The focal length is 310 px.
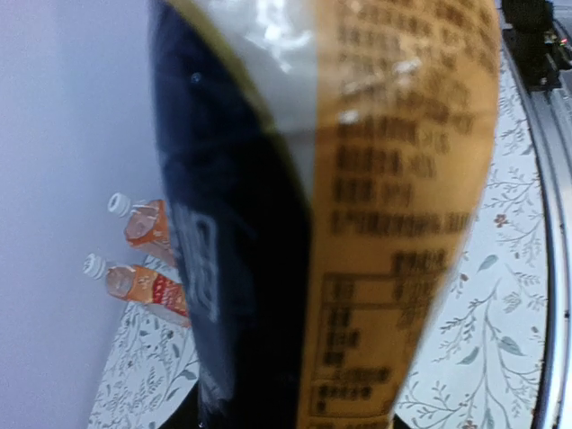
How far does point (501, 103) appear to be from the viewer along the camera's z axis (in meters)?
0.38

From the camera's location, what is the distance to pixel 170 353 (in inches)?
17.61

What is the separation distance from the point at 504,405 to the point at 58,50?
905mm

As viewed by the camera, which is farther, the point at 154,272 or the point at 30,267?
the point at 30,267

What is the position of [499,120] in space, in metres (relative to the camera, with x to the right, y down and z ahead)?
(0.323, -0.140, 0.372)

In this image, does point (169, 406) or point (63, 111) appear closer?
point (169, 406)

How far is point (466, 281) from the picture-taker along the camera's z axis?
0.30 meters

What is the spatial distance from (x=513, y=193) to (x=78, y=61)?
813mm

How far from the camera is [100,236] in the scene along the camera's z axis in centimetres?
56.5

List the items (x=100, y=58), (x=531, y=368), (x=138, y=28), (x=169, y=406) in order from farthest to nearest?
(x=138, y=28)
(x=100, y=58)
(x=169, y=406)
(x=531, y=368)

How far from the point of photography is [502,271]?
0.928ft

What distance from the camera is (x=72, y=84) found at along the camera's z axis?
492mm

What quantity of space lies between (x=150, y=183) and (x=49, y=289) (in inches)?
13.31

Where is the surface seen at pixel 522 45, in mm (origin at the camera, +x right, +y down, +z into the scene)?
(403, -285, 358)

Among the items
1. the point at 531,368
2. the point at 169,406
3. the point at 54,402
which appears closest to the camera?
the point at 531,368

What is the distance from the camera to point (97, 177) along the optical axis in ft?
1.83

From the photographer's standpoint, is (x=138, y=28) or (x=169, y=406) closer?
(x=169, y=406)

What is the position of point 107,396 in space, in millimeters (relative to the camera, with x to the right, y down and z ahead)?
(-349, 358, 459)

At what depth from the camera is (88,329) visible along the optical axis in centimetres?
52.2

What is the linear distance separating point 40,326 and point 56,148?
0.35m

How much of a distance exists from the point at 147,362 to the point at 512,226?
23.33 inches

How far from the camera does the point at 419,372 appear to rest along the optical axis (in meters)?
0.28

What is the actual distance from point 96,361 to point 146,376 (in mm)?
186
